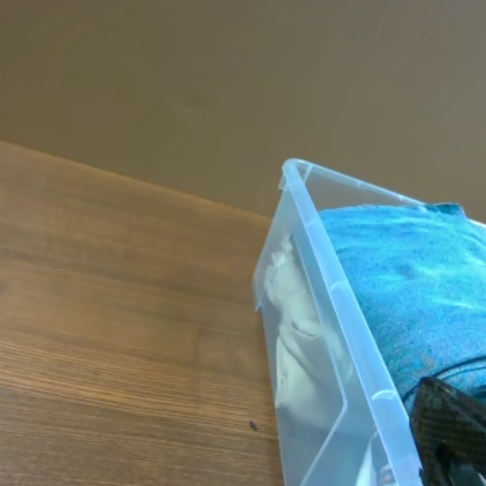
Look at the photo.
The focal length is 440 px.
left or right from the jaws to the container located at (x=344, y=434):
Right
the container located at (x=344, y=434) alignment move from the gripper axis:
Right 7 cm and down 11 cm
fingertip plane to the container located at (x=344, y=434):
8 cm
